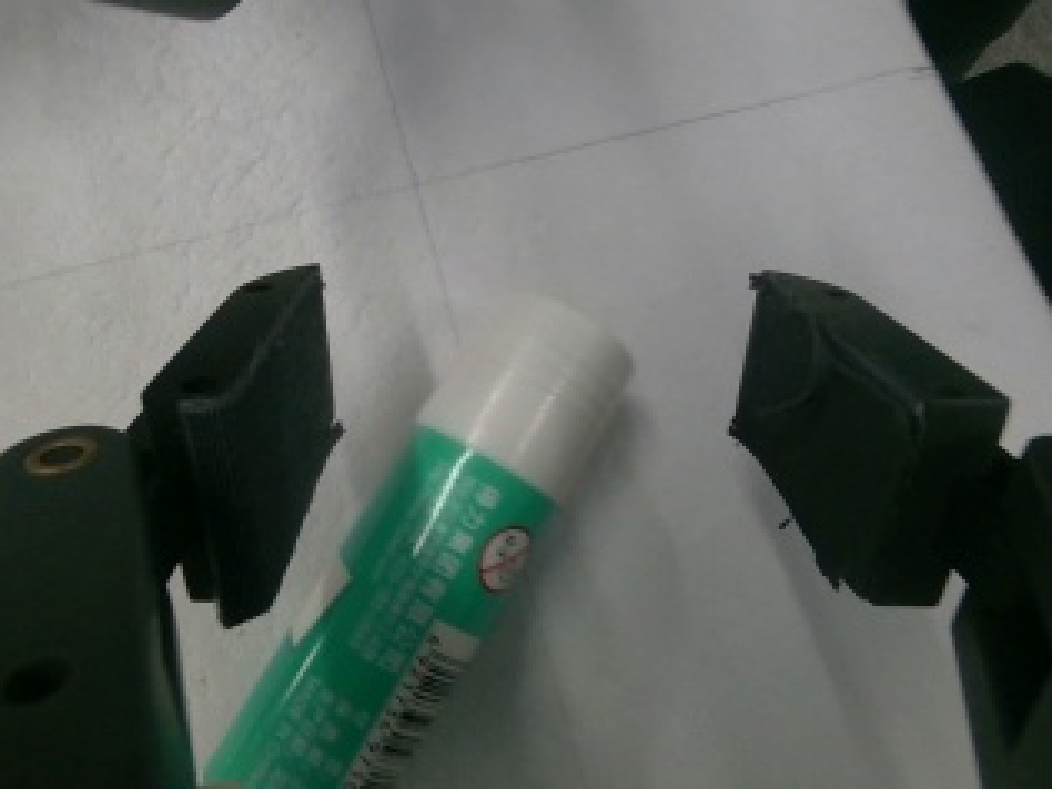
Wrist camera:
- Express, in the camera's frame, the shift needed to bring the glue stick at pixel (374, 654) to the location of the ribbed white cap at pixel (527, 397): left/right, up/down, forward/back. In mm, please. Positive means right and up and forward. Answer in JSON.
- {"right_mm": 21, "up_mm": 34, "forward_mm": 9}
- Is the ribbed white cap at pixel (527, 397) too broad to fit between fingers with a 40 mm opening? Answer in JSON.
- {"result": false}
